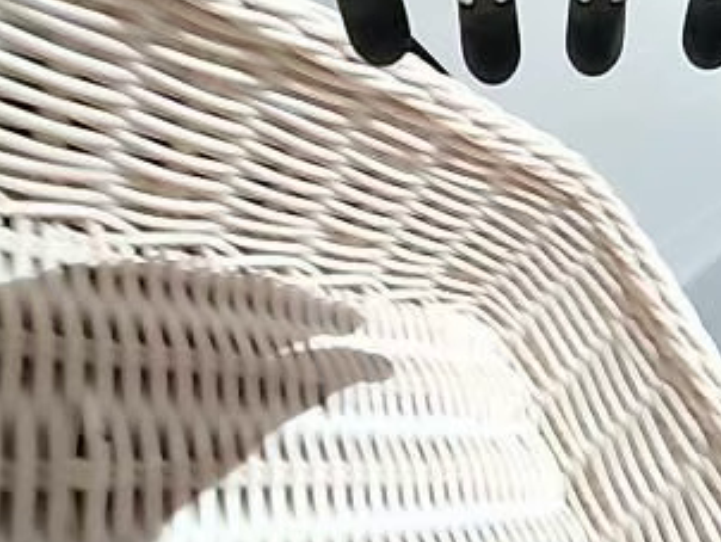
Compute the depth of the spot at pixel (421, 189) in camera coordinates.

roughly 25.2 cm

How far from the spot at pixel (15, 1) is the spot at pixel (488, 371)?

roughly 18.2 cm

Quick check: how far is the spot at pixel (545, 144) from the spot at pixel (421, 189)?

roughly 4.9 cm

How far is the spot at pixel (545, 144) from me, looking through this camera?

roughly 25.9 cm

